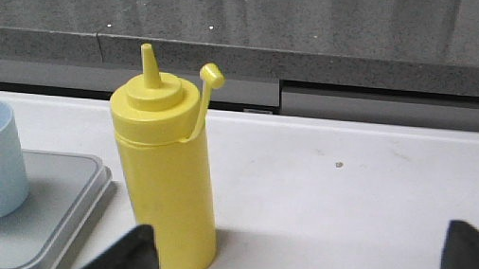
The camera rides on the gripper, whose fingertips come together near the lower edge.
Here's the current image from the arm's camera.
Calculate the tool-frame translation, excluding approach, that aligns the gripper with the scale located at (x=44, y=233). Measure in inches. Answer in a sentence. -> The alignment correction needed for the scale located at (x=44, y=233) in the end effector's frame is 8.4 inches to the left and 5.6 inches down.
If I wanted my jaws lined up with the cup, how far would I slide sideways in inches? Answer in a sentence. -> Relative to the jaws, the side-to-side position of the cup is 9.5 inches to the left.
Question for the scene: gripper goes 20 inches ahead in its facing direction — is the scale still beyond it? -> No
